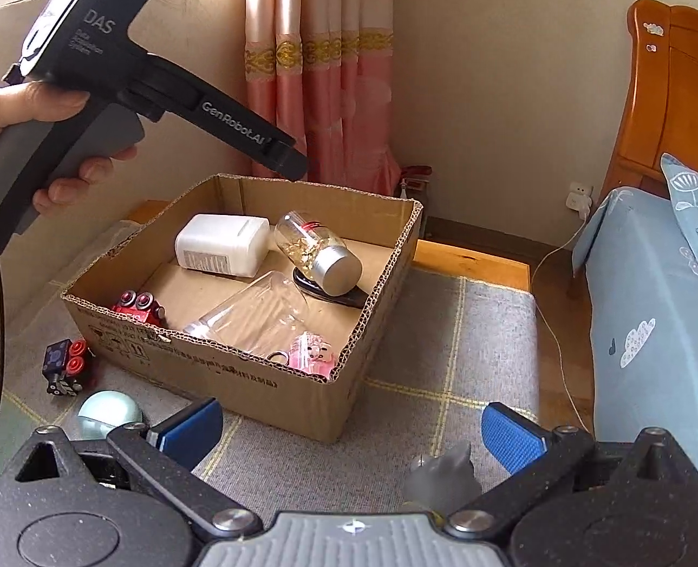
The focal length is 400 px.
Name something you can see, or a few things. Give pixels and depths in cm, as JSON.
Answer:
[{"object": "toy car", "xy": [65, 367], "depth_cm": 28.5}, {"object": "blue bed", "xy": [692, 329], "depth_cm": 50.6}, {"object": "whole cardboard box", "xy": [236, 365], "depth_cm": 23.8}, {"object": "grey rug", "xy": [449, 349], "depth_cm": 34.2}]

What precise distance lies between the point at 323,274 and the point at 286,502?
17.8 cm

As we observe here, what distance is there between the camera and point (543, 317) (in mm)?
1139

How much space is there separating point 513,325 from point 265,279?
0.245 meters

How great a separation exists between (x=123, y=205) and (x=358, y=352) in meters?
0.463

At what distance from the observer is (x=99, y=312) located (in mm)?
262

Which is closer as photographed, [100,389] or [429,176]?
[100,389]

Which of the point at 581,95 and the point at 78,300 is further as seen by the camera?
the point at 581,95

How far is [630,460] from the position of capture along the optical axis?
6.5 cm

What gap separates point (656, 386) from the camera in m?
0.530

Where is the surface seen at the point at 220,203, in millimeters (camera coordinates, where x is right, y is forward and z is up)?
(-157, 472, 99)

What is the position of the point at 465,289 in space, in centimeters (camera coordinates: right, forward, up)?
(12.0, 40.6, -0.5)

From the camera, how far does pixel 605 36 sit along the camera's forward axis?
2.836ft

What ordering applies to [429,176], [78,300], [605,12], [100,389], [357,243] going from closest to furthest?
[78,300] < [100,389] < [357,243] < [605,12] < [429,176]

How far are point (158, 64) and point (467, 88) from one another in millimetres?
1229

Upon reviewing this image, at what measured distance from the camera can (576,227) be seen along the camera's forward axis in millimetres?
1278

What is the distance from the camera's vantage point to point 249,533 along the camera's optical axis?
52 mm

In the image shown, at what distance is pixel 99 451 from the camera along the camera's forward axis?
75 mm
